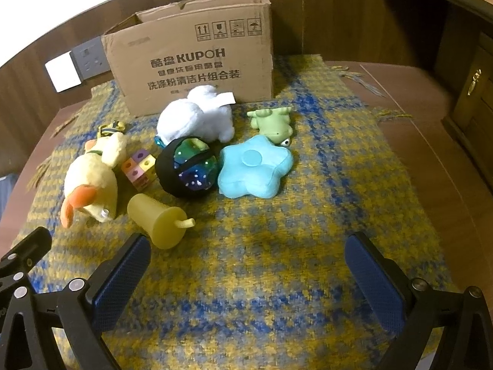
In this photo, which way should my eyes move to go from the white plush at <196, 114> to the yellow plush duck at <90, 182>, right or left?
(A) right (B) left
B
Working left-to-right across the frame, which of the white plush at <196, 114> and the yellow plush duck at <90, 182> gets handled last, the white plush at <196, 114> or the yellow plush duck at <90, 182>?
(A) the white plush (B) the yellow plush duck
A
